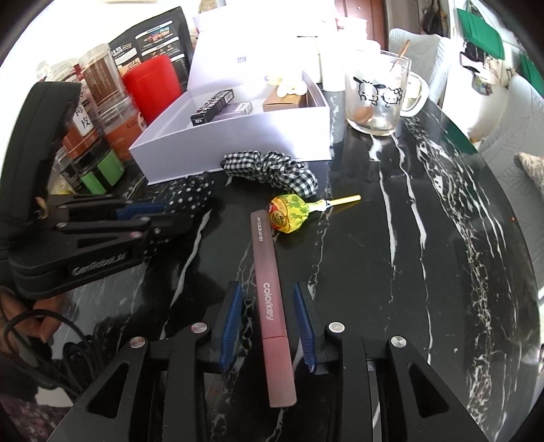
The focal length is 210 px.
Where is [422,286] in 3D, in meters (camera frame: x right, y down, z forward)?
(0.107, 0.038, 0.112)

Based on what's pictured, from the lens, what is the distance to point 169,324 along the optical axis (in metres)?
0.13

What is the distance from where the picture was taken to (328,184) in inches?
7.13

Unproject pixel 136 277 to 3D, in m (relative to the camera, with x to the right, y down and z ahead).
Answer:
(-0.116, 0.040, 0.157)

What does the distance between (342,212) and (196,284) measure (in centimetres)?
12.5

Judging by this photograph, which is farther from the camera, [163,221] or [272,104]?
[272,104]

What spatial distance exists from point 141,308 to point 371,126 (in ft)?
1.01

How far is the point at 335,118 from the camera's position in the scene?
0.26 metres

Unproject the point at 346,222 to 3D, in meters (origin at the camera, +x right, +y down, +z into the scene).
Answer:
(0.061, -0.007, 0.154)

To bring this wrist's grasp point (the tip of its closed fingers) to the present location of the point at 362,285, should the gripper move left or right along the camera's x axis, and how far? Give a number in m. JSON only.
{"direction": "right", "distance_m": 0.061}

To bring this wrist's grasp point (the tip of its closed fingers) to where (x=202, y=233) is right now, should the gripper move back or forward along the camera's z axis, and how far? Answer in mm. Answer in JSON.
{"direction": "forward", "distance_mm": 43}

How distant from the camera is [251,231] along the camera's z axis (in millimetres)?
165

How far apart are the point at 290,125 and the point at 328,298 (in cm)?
15.0

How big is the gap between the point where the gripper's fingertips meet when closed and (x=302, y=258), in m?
0.03

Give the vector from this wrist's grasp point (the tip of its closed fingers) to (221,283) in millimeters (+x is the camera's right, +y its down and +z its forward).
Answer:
(-34, -1, 13)

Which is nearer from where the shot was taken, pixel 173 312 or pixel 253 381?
pixel 253 381

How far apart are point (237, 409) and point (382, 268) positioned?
13.1cm

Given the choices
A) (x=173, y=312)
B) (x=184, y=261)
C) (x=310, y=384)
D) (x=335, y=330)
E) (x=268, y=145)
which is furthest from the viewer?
(x=268, y=145)

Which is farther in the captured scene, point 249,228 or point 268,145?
point 268,145

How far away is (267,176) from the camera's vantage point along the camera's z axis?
0.572 feet

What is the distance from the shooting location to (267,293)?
0.382 feet

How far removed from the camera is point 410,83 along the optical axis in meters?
0.28

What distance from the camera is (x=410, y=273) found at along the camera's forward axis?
0.12 metres

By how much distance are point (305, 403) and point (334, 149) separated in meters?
0.23

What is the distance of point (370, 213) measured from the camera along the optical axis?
0.15 m

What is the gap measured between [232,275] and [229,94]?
0.32m

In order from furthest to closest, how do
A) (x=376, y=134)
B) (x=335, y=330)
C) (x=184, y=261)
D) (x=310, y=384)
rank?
(x=376, y=134), (x=184, y=261), (x=310, y=384), (x=335, y=330)
